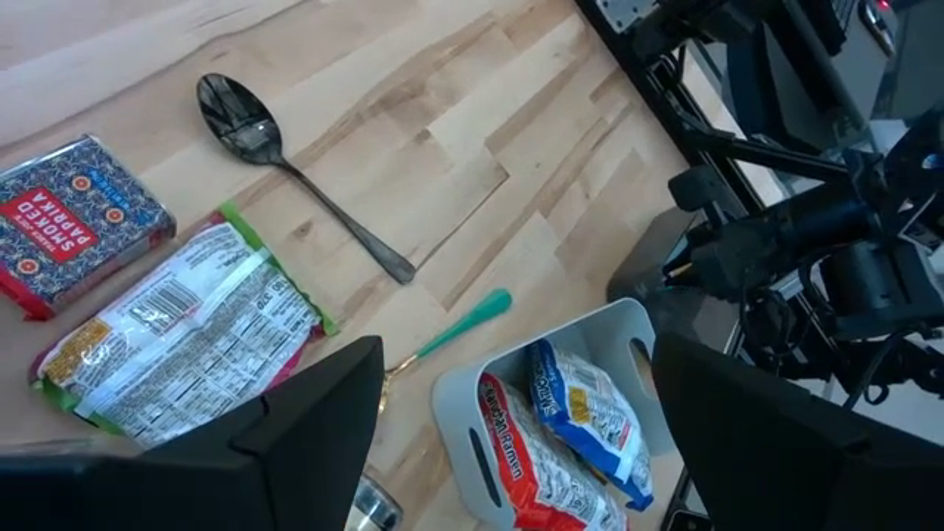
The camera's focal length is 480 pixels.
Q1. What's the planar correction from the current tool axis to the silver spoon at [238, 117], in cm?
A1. The sideways and vertical offset from the gripper's axis to the silver spoon at [238, 117] is 17.4cm to the left and 4.3cm up.

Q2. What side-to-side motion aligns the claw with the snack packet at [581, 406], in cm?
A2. 6.6cm to the right to line up with the snack packet at [581, 406].

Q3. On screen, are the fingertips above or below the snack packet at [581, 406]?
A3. The fingertips appear above the snack packet at [581, 406] in the image.

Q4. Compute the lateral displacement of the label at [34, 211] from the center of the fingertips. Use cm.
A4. 23.5cm to the left.

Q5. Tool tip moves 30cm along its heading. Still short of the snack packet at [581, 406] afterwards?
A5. no

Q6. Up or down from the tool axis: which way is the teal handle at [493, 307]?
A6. To aim directly at the teal handle at [493, 307], the end effector must shift, in its own frame, down.

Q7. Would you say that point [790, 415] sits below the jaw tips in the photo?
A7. Yes.

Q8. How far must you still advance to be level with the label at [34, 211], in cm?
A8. The label at [34, 211]: 13.9cm.

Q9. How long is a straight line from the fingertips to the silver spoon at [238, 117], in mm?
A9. 302mm away.

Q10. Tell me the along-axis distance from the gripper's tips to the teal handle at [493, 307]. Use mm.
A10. 296mm more.

